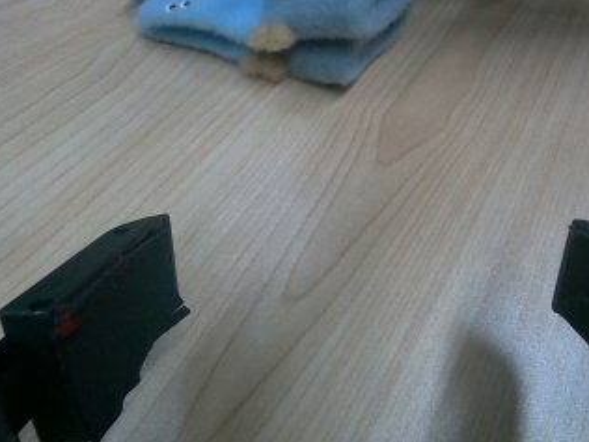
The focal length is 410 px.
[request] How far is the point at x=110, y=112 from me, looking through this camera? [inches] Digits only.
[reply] 6.3
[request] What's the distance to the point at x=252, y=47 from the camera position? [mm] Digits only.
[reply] 159
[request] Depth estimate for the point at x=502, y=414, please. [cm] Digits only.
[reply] 9.5
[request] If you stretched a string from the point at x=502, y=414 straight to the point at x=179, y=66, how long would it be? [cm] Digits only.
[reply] 16.9
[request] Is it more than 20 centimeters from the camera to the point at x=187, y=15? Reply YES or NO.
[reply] NO
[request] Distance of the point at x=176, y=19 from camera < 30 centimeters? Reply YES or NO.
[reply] YES
